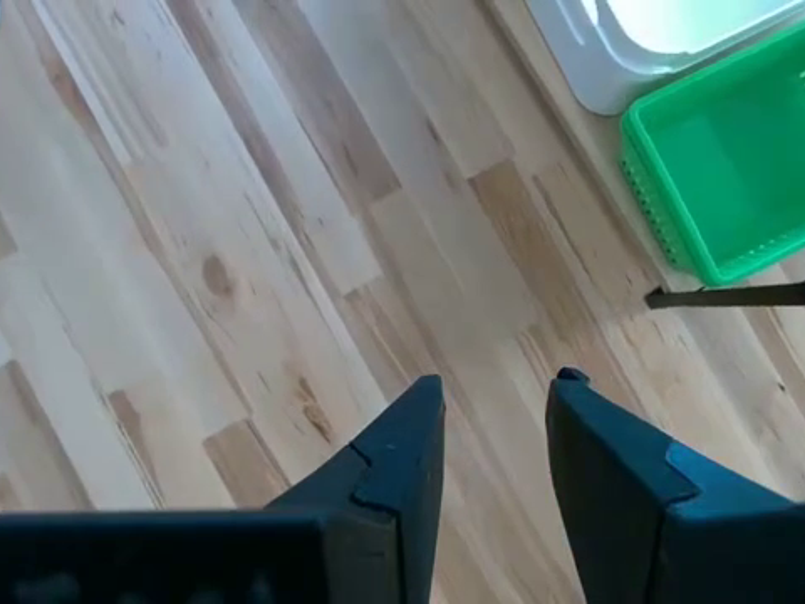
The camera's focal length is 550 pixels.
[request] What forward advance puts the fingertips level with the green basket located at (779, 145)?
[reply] 281mm.
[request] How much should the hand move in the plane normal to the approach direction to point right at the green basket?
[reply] 210mm right, 28mm up.
